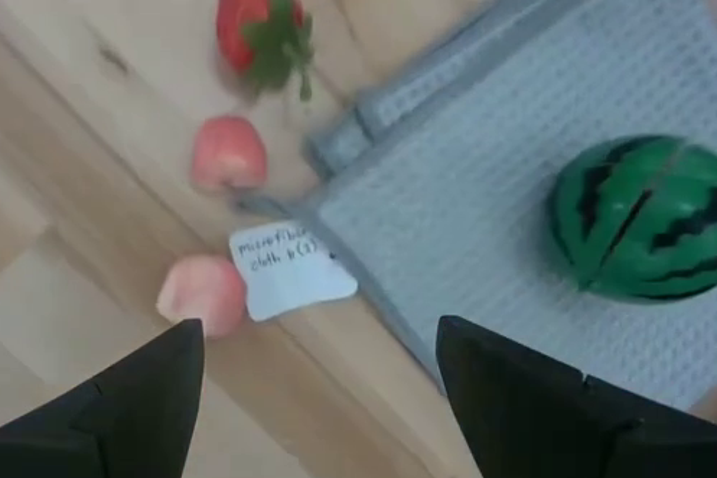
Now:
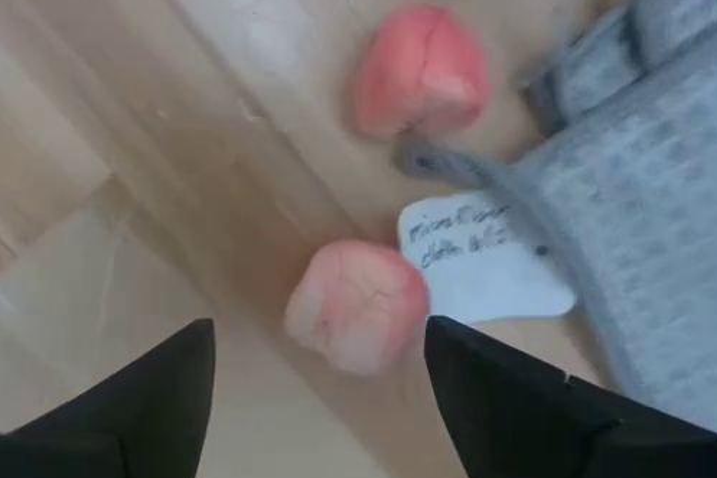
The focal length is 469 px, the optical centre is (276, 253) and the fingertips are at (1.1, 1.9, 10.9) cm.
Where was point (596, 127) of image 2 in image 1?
[350, 176]
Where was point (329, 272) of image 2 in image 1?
[182, 275]
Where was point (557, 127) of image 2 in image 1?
[328, 177]
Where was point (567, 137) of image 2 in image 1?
[334, 183]
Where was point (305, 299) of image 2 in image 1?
[169, 293]
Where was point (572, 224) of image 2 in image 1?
[344, 237]
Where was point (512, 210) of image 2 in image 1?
[310, 230]
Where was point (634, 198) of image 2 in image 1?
[378, 218]
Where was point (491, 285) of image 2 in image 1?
[305, 280]
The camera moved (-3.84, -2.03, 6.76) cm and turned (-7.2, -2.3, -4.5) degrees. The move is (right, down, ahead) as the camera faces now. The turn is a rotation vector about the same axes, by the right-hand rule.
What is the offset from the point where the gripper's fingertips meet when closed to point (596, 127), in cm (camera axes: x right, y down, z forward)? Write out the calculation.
Same point in image 1: (350, 176)
Lens distortion: small
Without the rotation = (350, 176) rotated by (7.2, 2.3, 4.5) degrees = (380, 120)
Disparity in x = 380 - 596 = -216 px
Pixels from centre = 380 - 276 = 104 px
Depth = (focal length × move right - pixels from centre × move ahead) / disparity = (469 × (-3.84) - 104 × 6.76) / (-216) = (-1800.96 - 703.04) / (-216) = -2504 / (-216) = 11.6 cm
Right of the camera = (x - centre x) × depth / focal length = (596 - 276) × 11.6 / 469 = 7.9 cm
Down from the camera = (y - centre y) × depth / focal length = (127 - 253) × 11.6 / 469 = -3.1 cm
From the fingertips = (right, down, depth) - fingertips = (7.9, -3.1, 11.6) - (1.1, 1.9, 10.9) = (6.8, -5.0, 0.7) cm
Between the fingers? no
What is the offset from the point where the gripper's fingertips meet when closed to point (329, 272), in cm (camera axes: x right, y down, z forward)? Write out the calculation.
Same point in image 1: (182, 275)
Lens distortion: small
Without the rotation = (182, 275) rotated by (7.2, 2.3, 4.5) degrees = (202, 209)
Disparity in x = 202 - 329 = -127 px
Pixels from centre = 202 - 276 = -74 px
Depth = (focal length × move right - pixels from centre × move ahead) / disparity = (469 × (-3.84) - (-74) × 6.76) / (-127) = (-1800.96 - (-500.24)) / (-127) = -1300.72 / (-127) = 10.2 cm
Right of the camera = (x - centre x) × depth / focal length = (329 - 276) × 10.2 / 469 = 1.2 cm
Down from the camera = (y - centre y) × depth / focal length = (272 - 253) × 10.2 / 469 = 0.4 cm
From the fingertips = (right, down, depth) - fingertips = (1.2, 0.4, 10.2) - (1.1, 1.9, 10.9) = (0.1, -1.5, -0.7) cm
Between the fingers? maybe
